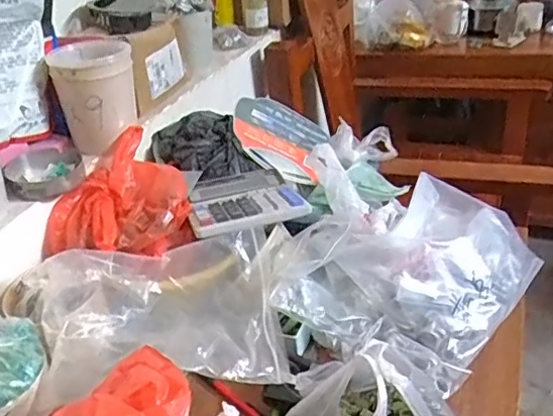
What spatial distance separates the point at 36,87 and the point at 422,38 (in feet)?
4.468

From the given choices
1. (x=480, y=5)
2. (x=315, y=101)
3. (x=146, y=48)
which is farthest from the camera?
(x=480, y=5)

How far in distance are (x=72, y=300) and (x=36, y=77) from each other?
1.138ft

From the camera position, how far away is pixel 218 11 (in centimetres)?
136.5

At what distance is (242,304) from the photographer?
0.712 meters

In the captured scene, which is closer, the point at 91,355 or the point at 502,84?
the point at 91,355

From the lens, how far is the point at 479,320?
73.7 cm

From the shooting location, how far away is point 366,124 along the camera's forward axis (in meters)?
1.937

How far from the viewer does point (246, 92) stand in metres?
1.287

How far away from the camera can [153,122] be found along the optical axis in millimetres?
988

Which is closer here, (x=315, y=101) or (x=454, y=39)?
(x=315, y=101)

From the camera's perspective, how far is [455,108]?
1.899 m

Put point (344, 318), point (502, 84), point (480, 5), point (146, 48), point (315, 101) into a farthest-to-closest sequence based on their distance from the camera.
1. point (480, 5)
2. point (502, 84)
3. point (315, 101)
4. point (146, 48)
5. point (344, 318)

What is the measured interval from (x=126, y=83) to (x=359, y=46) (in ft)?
3.919

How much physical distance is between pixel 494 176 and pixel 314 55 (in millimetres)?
547

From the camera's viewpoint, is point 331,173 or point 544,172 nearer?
point 331,173

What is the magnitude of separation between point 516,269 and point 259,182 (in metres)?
0.392

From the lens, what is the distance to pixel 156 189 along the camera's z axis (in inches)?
30.73

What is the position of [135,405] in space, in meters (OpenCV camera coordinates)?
(-0.117, 0.164, 0.476)

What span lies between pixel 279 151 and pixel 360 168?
0.453ft

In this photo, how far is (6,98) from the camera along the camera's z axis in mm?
769

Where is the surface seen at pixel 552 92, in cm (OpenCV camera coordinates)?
(81.5, -34.1, 168.7)

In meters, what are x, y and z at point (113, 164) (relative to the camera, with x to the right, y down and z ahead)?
(-0.230, -0.062, 0.808)
